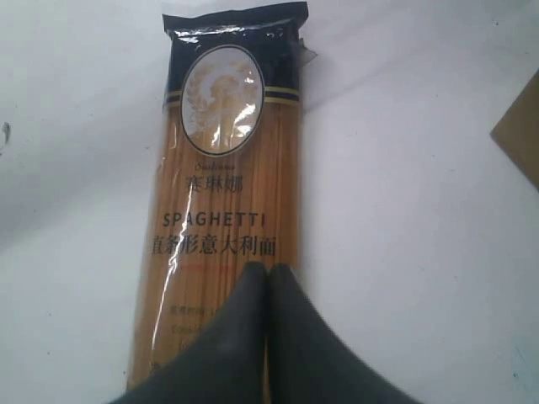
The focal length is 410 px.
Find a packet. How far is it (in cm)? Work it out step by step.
Position in the image: (223, 210)
Opposite edges: (155, 188), (299, 202)
Span in the image = √((299 - 155)² + (202 - 188)²) = 145 px
True span ≈ 8.6 cm
Distance from the camera = focal length × true span / span in the image = 410 × 8.6 / 145 = 24.3 cm
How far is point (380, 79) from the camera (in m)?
0.265
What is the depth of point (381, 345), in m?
0.217
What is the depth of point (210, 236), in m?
0.225
